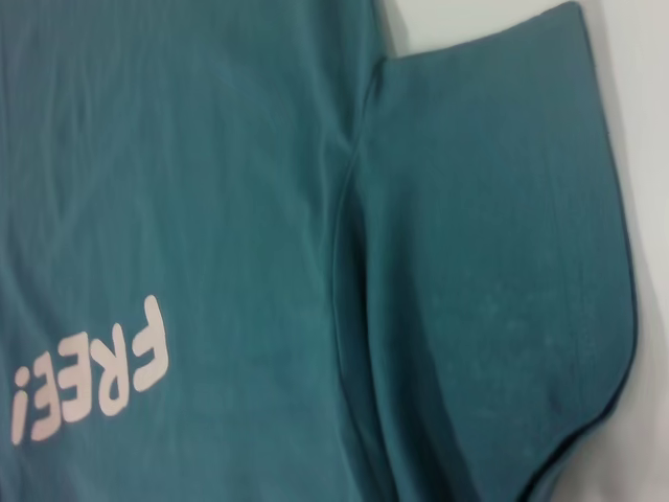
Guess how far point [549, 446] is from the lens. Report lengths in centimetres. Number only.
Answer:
20.5
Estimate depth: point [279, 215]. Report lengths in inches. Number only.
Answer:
11.4
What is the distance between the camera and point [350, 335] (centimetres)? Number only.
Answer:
25.2
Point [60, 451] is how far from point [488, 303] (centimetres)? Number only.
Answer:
30.0
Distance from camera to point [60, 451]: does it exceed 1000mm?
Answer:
no
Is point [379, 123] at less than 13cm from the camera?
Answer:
no
